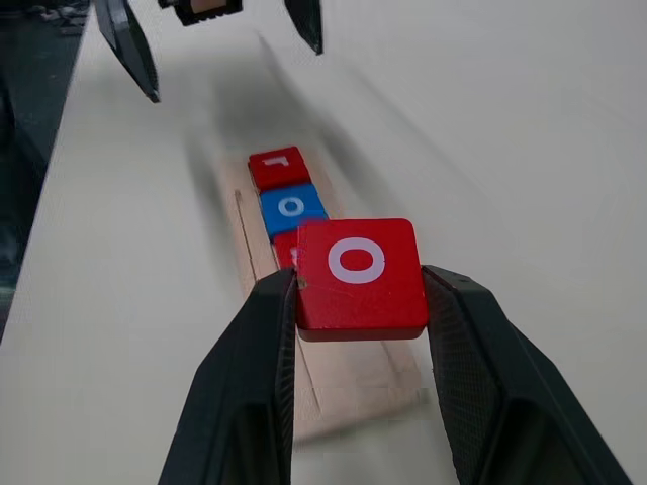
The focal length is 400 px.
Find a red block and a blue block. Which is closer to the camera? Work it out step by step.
Red block: pixel (358, 267), depth ≈ 9.8 cm
Blue block: pixel (288, 206), depth ≈ 21.1 cm
Comparison: 9.8 < 21.1
Answer: red block
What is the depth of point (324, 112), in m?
0.29
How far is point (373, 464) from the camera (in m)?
0.14
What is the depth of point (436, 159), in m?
0.26
